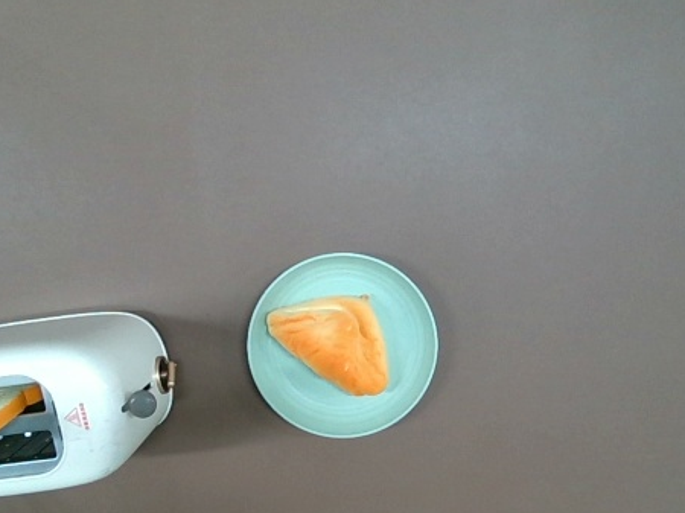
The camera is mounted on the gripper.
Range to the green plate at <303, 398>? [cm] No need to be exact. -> 64 centimetres
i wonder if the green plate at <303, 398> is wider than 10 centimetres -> yes
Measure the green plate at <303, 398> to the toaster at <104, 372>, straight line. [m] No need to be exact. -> 0.22 metres
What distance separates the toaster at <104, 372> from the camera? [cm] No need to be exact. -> 49 centimetres
